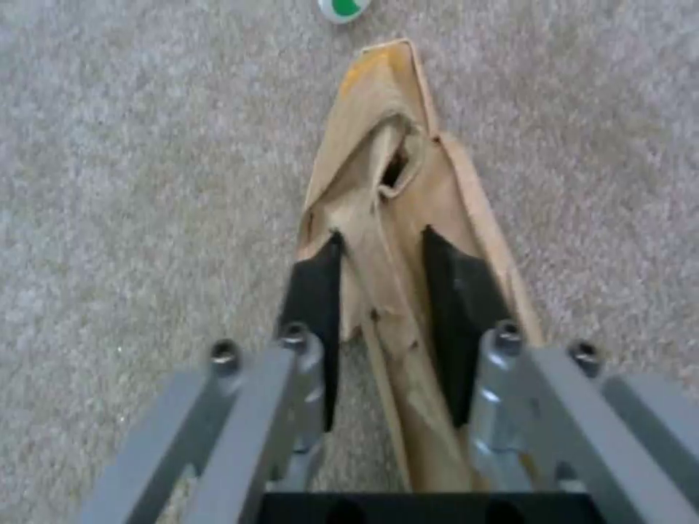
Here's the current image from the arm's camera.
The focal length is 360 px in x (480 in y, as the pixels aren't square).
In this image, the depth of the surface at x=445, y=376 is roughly 106 mm.
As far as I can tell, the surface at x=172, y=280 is 158 mm from the camera.
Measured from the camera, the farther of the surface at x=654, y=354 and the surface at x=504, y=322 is the surface at x=654, y=354.
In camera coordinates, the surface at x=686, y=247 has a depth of 134 mm.
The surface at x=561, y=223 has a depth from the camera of 142 mm.
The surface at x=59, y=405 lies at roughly 153 mm from the camera.
